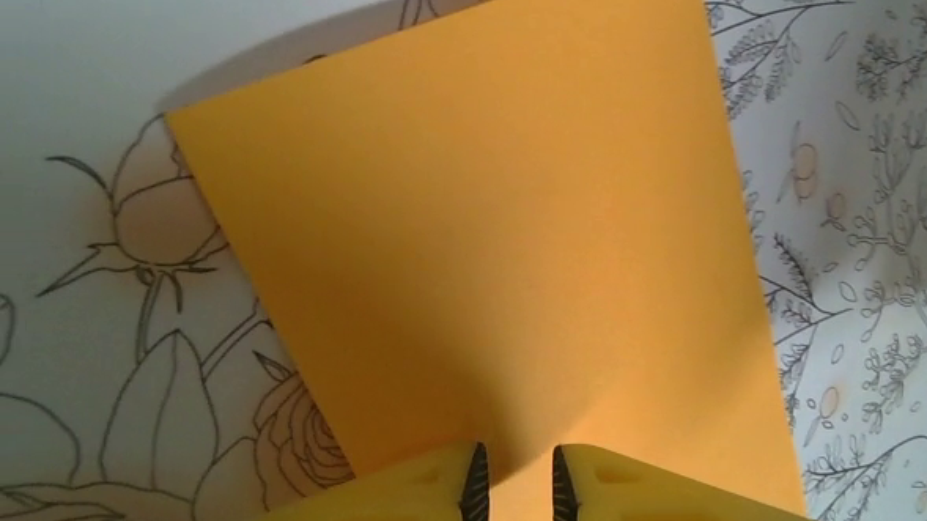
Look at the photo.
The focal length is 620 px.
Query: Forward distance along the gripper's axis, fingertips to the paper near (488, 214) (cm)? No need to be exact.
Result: Approximately 2 cm
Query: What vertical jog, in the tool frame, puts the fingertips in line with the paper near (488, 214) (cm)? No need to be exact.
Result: Up by 3 cm
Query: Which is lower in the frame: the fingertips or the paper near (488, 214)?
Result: The fingertips
